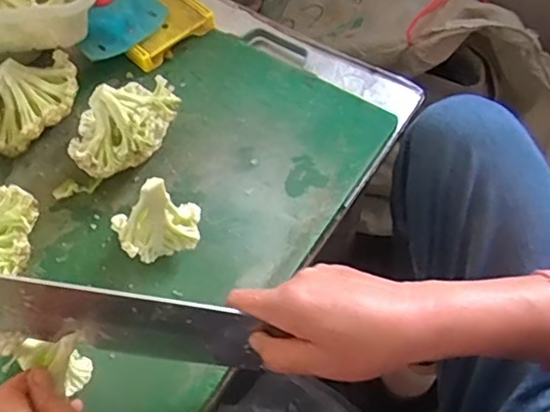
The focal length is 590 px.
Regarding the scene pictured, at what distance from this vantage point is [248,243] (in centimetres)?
54.0

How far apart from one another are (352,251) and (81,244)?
1.607ft

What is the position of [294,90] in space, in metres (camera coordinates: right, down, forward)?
(0.020, -0.121, 0.620)

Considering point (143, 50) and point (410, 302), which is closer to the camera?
point (410, 302)

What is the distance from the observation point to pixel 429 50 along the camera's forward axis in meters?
0.737

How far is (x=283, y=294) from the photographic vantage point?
389mm

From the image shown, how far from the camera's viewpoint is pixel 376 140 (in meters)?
0.590

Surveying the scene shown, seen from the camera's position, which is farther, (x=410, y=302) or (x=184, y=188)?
(x=184, y=188)

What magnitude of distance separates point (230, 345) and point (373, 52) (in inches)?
18.79

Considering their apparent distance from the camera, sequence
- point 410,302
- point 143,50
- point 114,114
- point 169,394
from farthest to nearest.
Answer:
point 143,50, point 114,114, point 169,394, point 410,302

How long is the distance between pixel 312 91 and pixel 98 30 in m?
0.232

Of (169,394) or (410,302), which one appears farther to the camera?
(169,394)

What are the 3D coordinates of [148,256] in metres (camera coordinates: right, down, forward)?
(-0.112, 0.044, 0.519)

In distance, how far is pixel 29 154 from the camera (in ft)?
1.893

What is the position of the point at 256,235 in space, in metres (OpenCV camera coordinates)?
(-0.017, 0.027, 0.544)

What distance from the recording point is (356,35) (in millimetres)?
817

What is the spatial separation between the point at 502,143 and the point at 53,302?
1.298 feet

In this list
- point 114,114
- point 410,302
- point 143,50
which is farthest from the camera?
point 143,50

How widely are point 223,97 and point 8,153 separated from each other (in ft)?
0.722

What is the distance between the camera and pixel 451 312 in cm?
37.4

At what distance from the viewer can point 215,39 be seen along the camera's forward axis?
0.650 metres

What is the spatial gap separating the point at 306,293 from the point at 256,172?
0.699ft

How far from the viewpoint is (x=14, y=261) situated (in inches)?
19.38
